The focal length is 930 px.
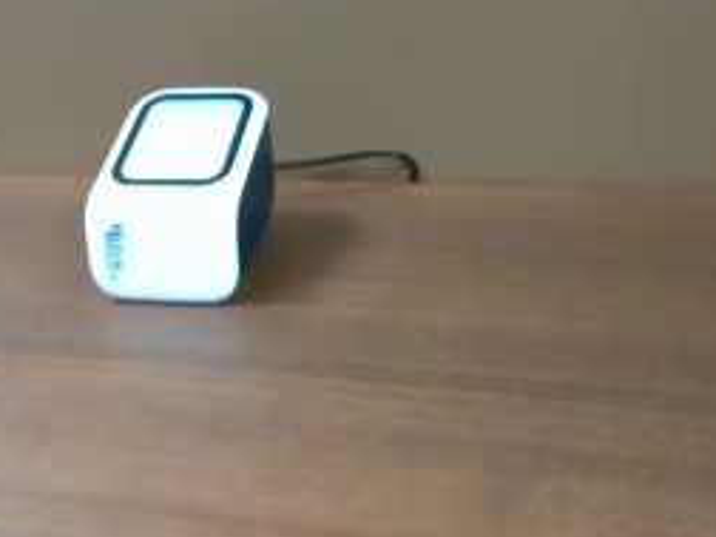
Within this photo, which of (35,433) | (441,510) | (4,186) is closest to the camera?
(441,510)

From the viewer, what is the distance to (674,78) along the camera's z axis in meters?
0.582

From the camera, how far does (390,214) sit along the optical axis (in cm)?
60.7

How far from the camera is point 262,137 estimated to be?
54.2cm

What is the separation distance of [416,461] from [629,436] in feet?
0.302

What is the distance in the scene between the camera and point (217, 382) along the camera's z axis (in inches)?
17.85

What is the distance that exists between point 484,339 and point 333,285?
0.102 m

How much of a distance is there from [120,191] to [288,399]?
0.162 m

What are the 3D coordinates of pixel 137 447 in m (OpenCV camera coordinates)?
(-0.098, 0.079, 0.415)

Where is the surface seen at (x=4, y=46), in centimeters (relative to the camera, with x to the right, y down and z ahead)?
(-26.1, -16.4, 66.5)

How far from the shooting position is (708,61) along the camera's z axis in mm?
573

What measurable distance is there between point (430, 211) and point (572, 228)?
0.092 metres

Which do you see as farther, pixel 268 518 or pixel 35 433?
pixel 35 433

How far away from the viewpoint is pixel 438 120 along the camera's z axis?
62.8 cm

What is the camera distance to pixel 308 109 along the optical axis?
0.643m

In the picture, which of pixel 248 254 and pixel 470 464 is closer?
pixel 470 464

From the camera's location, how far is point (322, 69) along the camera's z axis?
62.6 centimetres

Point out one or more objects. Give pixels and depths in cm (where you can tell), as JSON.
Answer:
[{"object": "scanner", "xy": [183, 194], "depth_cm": 50.4}, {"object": "cable", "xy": [359, 154]}]
